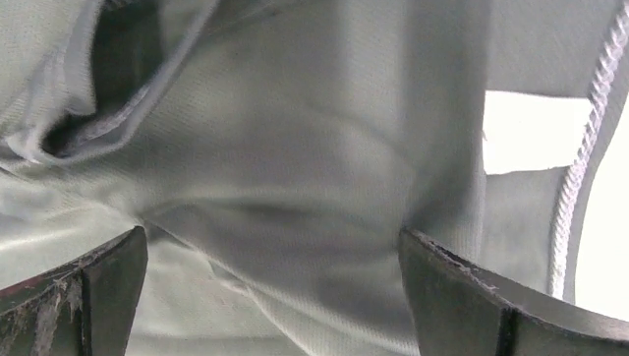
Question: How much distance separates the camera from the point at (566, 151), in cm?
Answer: 14 cm.

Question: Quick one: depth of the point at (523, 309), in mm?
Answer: 82 mm.

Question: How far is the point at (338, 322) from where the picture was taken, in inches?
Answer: 6 in.

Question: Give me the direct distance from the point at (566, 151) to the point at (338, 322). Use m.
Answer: 0.09 m.

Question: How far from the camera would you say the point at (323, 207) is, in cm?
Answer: 14 cm.

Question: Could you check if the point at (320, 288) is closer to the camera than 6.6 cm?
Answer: No.

